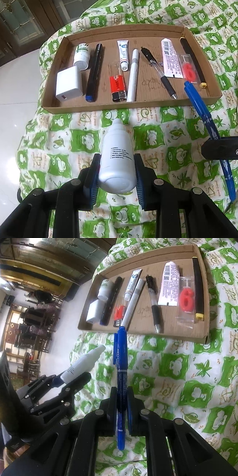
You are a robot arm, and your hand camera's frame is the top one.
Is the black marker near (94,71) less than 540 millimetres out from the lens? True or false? True.
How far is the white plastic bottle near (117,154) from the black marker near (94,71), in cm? Best guess: 18.0 centimetres.
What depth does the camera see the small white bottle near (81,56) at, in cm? It's roughly 22.4 centimetres from the lens.
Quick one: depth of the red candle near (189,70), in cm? Estimated at 20.9 centimetres.
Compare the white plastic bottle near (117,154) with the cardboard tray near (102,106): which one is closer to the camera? The white plastic bottle is nearer the lens.
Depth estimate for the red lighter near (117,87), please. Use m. Depth: 0.210 metres.
